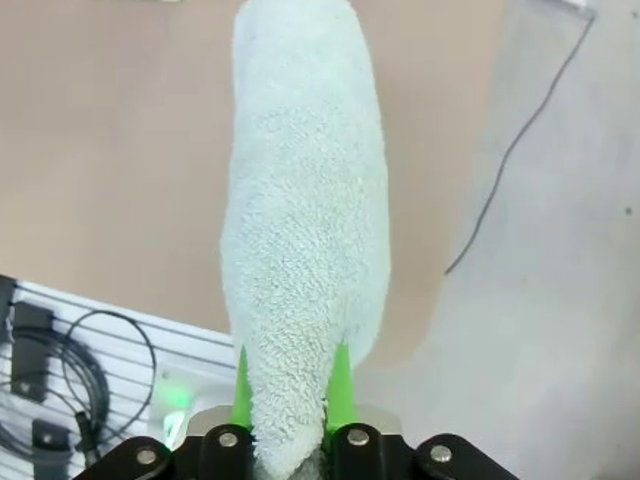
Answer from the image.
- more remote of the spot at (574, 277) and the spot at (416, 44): spot at (574, 277)
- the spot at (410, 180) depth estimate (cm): 51.8
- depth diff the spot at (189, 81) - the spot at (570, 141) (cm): -88.9
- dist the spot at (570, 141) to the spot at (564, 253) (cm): 32.3
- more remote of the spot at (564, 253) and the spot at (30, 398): spot at (564, 253)
